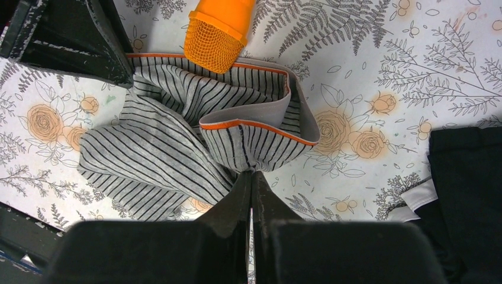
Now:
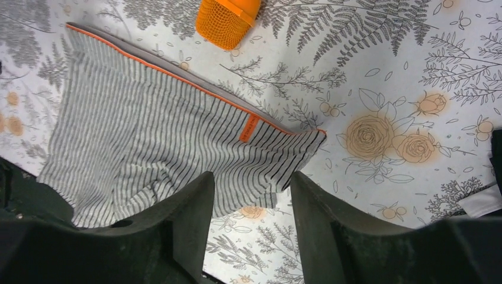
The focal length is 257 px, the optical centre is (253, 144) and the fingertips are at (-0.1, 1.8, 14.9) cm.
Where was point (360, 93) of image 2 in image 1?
[322, 89]
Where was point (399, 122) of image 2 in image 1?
[355, 119]
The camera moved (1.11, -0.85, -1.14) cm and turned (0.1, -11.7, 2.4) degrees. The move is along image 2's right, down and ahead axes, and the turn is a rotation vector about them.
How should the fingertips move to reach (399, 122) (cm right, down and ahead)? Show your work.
Match in image 1: (355, 119)
Lens distortion: small
With the camera's turn undone = (355, 119) rotated by (-0.1, 11.7, -2.4) degrees = (421, 111)
Parallax in x = 421 - 399 = 22 px
Pixels from centre = 421 - 253 = 168 px
Depth = (focal length * move right - pixels from centre * move ahead) / parallax = (257 * 1.11 - 168 * (-1.14)) / 22 = (285.27 - (-191.52)) / 22 = 476.79 / 22 = 21.7 cm
Right of the camera = (x - centre x) * depth / focal length = (399 - 253) * 21.7 / 257 = 12.3 cm
Down from the camera = (y - centre y) * depth / focal length = (122 - 144) * 21.7 / 257 = -1.9 cm
From the fingertips = (right, down, depth) - fingertips = (12.3, -1.9, 21.7) - (-0.1, 1.8, 14.9) = (12.4, -3.7, 6.8) cm
If I closed now, would that point be between the fingertips? no
